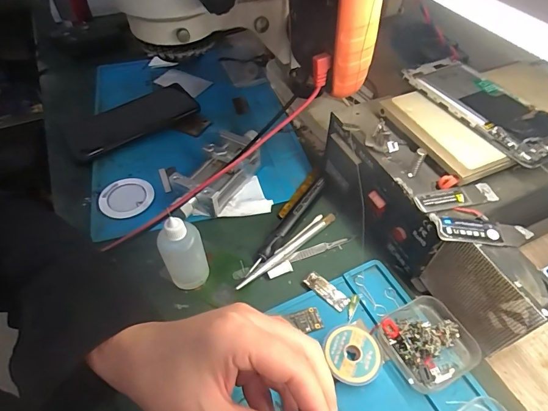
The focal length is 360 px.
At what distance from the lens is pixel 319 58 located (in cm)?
27.0

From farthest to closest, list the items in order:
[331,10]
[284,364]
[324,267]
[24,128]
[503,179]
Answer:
[24,128]
[324,267]
[503,179]
[331,10]
[284,364]

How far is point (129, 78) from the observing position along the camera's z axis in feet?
1.86

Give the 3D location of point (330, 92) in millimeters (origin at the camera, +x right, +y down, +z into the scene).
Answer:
(46, -92, 295)

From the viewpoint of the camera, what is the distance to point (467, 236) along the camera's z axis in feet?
0.84

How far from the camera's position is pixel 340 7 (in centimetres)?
23.4

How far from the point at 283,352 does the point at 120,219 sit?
25.3 centimetres

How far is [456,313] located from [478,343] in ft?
0.09

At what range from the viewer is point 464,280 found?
0.28 meters

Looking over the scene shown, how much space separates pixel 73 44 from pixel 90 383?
0.53 m

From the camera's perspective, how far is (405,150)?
327 millimetres

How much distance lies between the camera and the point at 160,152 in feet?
1.47

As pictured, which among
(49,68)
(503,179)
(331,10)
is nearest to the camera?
(331,10)

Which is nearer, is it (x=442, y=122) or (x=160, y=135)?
(x=442, y=122)

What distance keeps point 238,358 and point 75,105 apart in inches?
18.36

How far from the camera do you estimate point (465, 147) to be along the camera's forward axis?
307mm

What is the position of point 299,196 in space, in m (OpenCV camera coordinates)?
(0.028, -0.010, 0.394)

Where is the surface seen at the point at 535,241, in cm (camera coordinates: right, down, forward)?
(26.7, 3.7, 37.0)

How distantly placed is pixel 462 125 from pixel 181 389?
29.8cm

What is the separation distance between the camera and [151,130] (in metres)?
0.48

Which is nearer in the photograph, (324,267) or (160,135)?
(324,267)

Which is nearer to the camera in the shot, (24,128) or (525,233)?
(525,233)

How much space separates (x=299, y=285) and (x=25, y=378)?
22.1 centimetres
